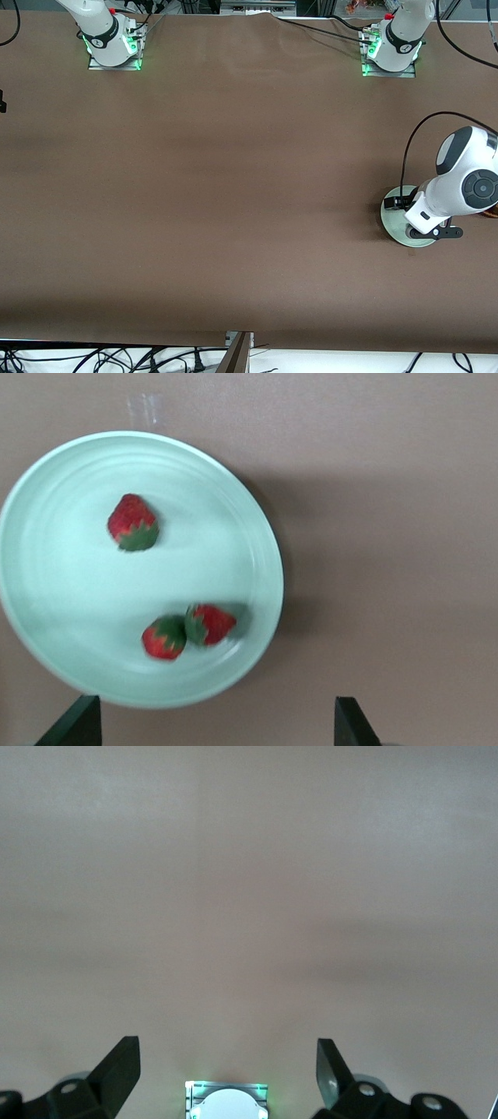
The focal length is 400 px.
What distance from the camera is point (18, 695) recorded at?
329 mm

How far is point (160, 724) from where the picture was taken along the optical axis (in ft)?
1.08

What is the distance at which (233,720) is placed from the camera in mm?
325

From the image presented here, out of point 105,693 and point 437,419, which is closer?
point 437,419

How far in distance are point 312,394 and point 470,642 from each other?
212 mm

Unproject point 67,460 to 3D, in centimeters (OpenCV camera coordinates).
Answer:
(-11.6, -6.4, 25.1)

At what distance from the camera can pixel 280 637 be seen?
0.985 ft

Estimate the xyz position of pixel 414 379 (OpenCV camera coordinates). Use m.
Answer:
(0.102, -0.111, 0.243)

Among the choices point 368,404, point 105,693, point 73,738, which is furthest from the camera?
point 105,693

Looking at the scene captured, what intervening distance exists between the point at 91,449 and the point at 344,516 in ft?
0.56

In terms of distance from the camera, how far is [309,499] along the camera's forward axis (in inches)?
10.55

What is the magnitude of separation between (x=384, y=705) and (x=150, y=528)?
0.741ft

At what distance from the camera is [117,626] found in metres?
0.30

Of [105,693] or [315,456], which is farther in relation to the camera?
[105,693]

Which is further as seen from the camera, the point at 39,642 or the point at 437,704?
the point at 437,704

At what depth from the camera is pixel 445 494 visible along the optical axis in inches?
10.33

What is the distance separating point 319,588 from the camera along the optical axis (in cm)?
28.7

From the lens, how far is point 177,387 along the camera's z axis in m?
0.25

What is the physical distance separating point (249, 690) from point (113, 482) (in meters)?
0.19

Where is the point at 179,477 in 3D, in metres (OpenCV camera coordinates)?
(-0.046, -0.054, 0.260)

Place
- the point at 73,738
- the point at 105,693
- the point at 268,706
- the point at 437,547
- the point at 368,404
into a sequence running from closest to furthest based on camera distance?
the point at 73,738 < the point at 368,404 < the point at 437,547 < the point at 105,693 < the point at 268,706

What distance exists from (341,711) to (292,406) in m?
0.19

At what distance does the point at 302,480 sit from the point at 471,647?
178mm
